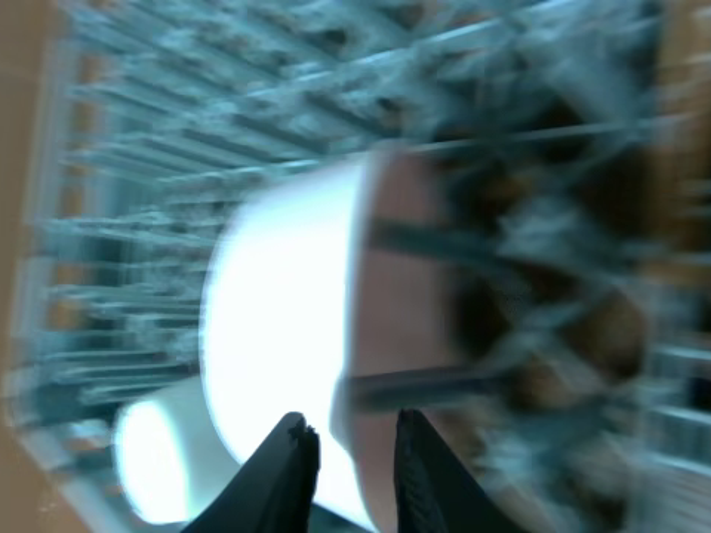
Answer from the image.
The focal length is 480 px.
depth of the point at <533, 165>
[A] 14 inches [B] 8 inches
B
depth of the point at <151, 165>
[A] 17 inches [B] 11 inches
A
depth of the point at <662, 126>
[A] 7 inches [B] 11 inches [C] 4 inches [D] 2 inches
A
